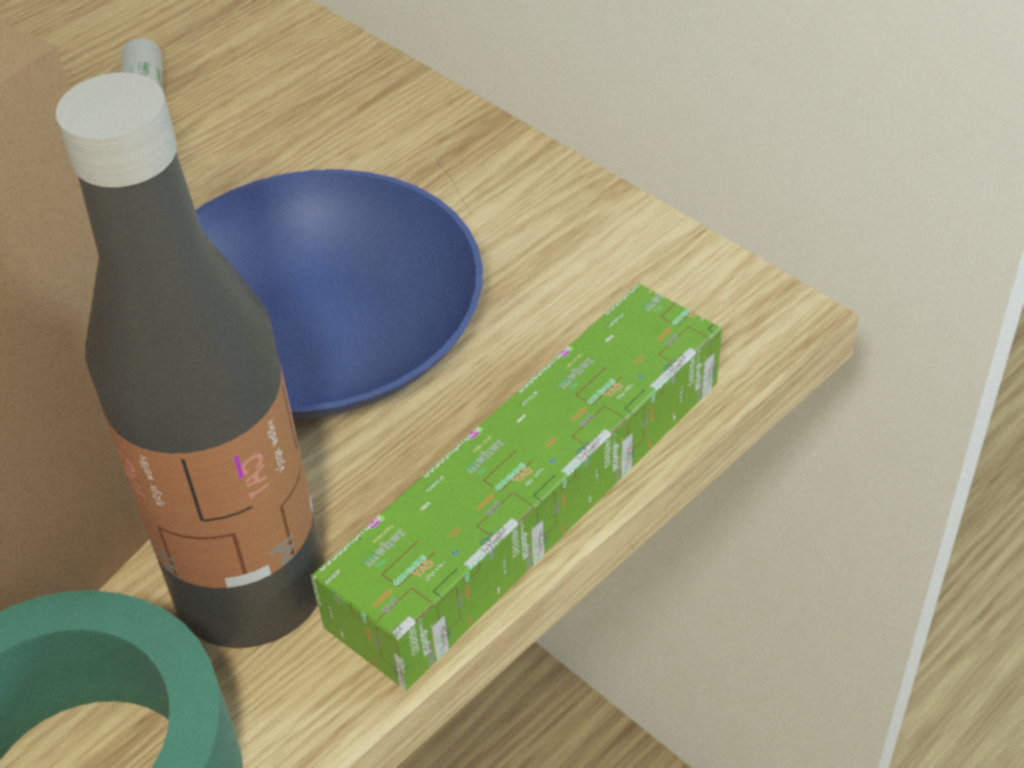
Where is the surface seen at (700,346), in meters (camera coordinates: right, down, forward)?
(0.077, -0.015, 0.622)

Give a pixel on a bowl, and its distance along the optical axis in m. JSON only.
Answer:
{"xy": [350, 279], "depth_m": 0.703}

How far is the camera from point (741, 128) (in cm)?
87.8

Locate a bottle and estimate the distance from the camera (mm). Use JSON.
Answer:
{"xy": [189, 379], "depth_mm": 470}

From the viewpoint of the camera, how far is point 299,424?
650mm

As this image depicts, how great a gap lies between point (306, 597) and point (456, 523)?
0.064 meters

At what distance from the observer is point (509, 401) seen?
0.606 meters

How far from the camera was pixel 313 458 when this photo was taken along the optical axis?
2.089ft

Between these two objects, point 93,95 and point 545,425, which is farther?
point 545,425

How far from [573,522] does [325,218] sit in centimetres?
20.5

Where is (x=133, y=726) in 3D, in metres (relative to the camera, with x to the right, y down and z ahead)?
(-0.138, 0.125, 0.555)

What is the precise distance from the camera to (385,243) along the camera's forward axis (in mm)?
707

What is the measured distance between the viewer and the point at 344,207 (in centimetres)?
71.3

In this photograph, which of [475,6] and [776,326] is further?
[475,6]

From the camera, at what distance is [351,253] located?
71.0 centimetres

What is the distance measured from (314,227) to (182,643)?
25.3 cm

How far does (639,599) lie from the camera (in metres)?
1.308

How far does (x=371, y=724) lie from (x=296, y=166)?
0.321 m

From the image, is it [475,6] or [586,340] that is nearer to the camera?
[586,340]
